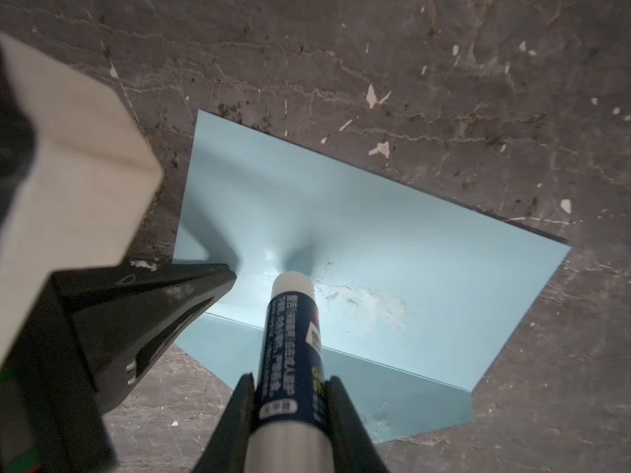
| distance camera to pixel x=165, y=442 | 0.200 meters. |
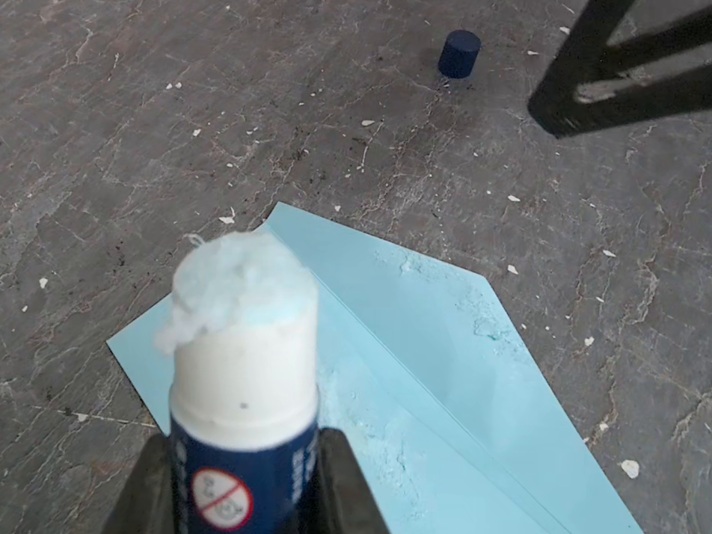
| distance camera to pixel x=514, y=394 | 0.277 meters. |
